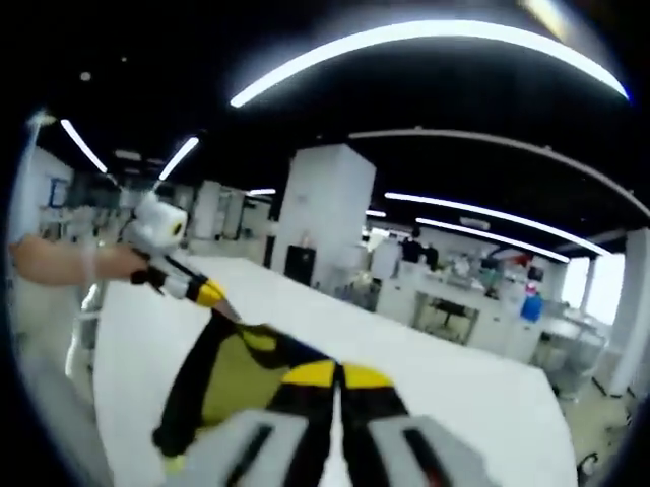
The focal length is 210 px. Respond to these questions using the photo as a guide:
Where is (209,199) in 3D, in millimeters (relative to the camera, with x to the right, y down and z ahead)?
(-3388, -1714, 4918)

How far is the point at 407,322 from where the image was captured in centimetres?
235.1

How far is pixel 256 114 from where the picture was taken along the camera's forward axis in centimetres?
259.3

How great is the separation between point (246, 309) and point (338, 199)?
97.09 inches

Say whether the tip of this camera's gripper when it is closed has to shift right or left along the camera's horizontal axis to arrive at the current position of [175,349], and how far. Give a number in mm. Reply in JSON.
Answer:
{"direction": "left", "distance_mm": 440}

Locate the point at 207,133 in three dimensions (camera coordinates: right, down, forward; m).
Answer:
(-2.538, -2.591, 3.141)

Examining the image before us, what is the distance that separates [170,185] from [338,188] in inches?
178.39

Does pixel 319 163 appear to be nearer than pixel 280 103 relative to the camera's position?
No

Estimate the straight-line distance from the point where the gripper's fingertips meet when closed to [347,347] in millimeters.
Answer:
631

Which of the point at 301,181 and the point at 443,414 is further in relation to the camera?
the point at 301,181

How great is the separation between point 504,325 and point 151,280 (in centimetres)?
253.9

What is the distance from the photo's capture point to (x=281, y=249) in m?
3.267

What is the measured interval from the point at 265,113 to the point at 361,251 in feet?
8.454

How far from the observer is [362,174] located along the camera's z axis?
327.7 cm

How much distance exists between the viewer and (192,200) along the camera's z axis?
14.916 ft

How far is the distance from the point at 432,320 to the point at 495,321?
169.7 centimetres

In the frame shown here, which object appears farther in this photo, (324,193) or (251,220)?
(251,220)

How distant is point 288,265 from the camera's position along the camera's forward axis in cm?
289.9

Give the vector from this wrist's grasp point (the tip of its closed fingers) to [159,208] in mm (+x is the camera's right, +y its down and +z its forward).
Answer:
(-263, -133, 97)

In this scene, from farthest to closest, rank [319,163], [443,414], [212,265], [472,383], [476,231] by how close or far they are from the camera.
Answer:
[476,231]
[319,163]
[212,265]
[472,383]
[443,414]

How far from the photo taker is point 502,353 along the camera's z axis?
5.148ft

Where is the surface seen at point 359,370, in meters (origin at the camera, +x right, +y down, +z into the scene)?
(0.012, 0.054, 0.095)

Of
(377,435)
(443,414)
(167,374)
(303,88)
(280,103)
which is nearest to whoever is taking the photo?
(377,435)

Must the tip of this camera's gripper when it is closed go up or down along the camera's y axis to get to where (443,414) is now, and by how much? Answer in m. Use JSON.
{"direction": "down", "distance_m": 0.332}

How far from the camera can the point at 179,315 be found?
59.4 cm

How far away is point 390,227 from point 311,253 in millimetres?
3689

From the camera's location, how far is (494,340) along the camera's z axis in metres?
1.657
